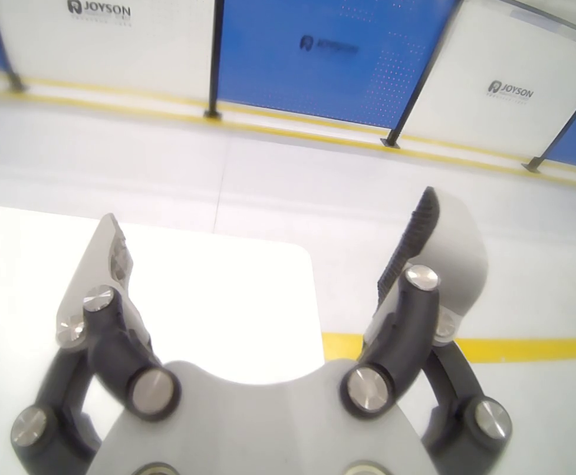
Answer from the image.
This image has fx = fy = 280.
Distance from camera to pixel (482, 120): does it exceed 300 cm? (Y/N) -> N
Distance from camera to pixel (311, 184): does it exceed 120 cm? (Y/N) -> Y
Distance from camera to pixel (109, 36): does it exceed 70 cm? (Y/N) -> Y
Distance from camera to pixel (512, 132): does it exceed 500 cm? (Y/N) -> N
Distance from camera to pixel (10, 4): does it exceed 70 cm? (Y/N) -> Y
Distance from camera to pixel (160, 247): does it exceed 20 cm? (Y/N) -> Y
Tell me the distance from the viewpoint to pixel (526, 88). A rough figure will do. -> It's 205 cm away.
